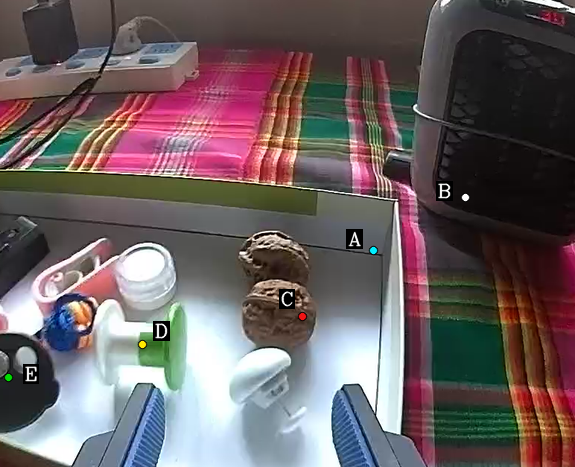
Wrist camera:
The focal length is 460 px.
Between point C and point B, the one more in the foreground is point C.
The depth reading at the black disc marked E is 14.6 cm.
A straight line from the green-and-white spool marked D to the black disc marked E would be 5.8 cm long.
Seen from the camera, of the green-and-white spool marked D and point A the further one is point A.
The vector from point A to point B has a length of 6.0 cm.
